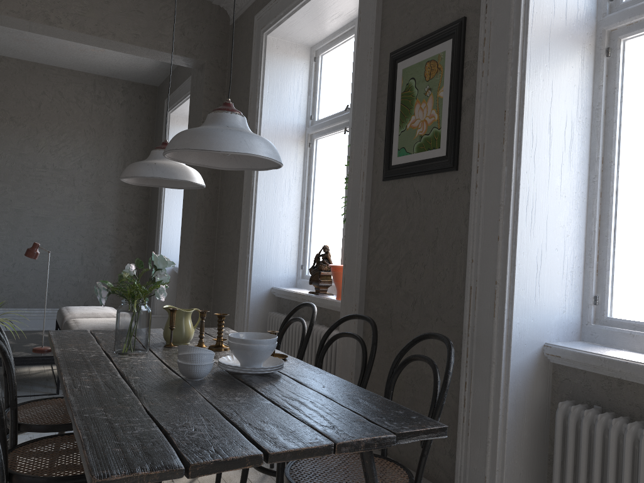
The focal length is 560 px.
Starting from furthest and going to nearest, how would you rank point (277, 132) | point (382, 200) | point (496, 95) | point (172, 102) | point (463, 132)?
point (172, 102)
point (277, 132)
point (382, 200)
point (463, 132)
point (496, 95)

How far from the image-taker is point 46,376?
4705 mm

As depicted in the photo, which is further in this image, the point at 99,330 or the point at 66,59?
the point at 66,59

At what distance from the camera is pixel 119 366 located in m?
2.00

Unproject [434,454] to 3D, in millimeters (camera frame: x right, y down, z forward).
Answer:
(353, 852, 2229)

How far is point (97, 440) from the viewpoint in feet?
4.10

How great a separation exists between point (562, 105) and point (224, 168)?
1249 millimetres

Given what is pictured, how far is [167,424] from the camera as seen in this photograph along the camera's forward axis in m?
1.39

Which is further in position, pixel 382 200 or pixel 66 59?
pixel 66 59

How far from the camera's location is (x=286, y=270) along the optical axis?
4228 millimetres

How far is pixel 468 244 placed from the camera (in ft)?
6.84

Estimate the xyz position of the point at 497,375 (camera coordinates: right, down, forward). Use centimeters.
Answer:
(53, 47, 194)

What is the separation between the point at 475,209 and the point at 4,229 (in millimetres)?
6492

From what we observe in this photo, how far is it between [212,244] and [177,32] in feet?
5.97

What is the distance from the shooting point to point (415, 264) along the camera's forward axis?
242 cm

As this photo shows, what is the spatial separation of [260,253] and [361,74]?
5.67 ft

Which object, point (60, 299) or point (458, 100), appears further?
point (60, 299)

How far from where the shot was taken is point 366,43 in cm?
283

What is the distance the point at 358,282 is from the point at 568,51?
1.37 m

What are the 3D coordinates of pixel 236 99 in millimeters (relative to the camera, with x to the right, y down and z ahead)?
(-920, -1187, 4662)

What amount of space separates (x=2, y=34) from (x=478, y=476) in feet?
21.3

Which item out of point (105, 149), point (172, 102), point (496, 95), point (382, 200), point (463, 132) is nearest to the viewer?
point (496, 95)

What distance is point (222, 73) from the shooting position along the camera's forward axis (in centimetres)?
490
